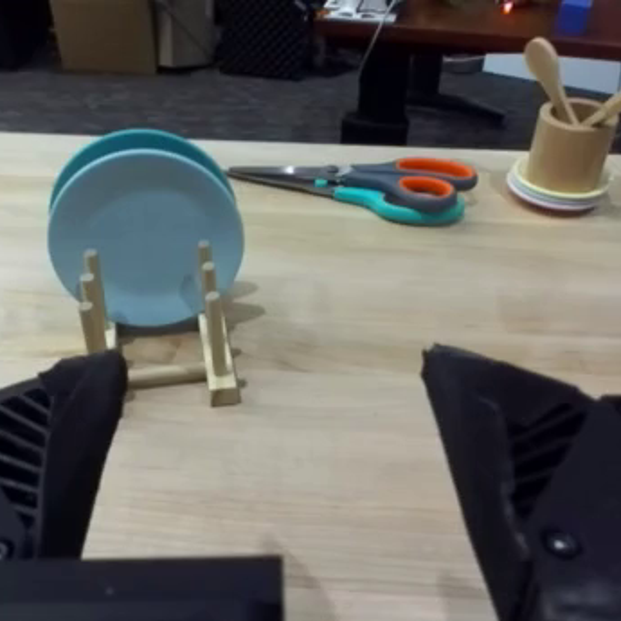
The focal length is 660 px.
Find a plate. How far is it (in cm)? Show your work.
Location: (144, 204)
Endpoints: (49, 238), (242, 238)
Size in pixels = 242 - 49 = 193 px
True size ≈ 11.0 cm
Depth = focal length × true size / size in pixels = 660 × 11.0 / 193 = 37.6 cm
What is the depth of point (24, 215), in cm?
53.5
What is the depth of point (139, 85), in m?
3.15
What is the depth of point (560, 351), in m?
0.42
